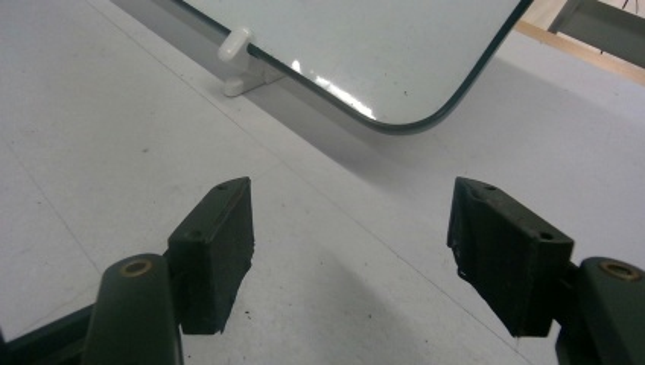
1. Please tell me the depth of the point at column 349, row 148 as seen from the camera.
18.9 cm
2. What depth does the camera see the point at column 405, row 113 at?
15.4 cm
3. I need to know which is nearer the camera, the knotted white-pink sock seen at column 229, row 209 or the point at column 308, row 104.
This image doesn't seem to have a knotted white-pink sock in it.
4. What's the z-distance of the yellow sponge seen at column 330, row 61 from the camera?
I can't answer that: there isn't a yellow sponge in the photo.
